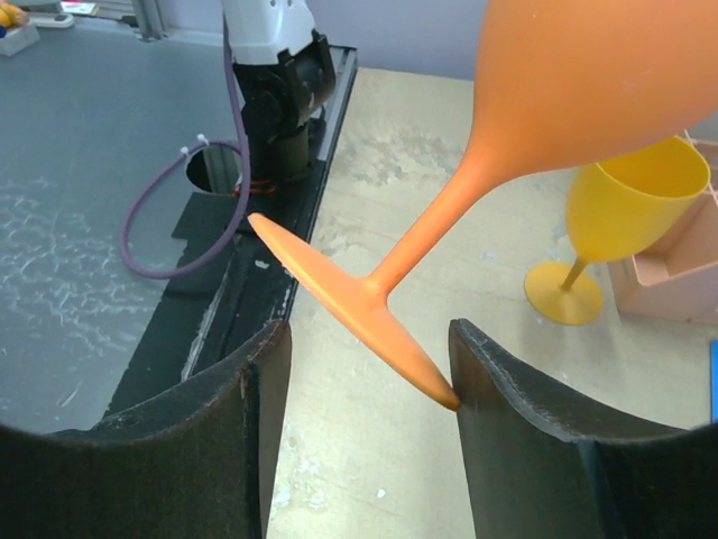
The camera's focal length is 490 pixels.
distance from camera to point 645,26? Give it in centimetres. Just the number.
10
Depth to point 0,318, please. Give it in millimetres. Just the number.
414
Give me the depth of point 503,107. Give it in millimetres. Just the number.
122
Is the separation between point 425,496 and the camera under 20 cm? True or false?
false
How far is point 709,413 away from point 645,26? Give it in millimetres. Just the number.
405
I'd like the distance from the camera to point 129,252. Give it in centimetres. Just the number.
46
